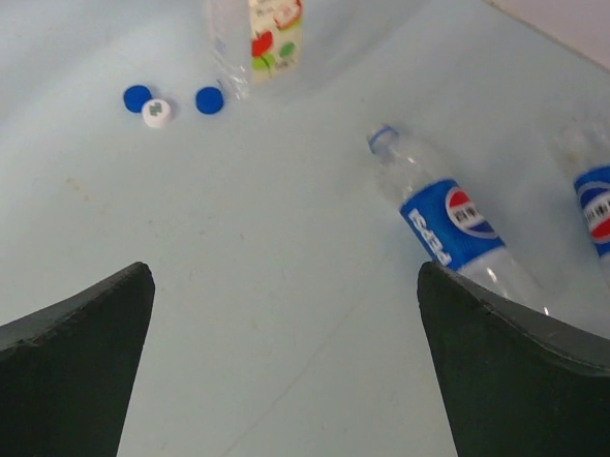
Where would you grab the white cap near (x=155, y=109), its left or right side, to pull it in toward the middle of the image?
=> Right.
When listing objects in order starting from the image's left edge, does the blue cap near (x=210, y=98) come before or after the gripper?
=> Before.
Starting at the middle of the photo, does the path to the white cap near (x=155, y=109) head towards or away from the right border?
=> Away from.
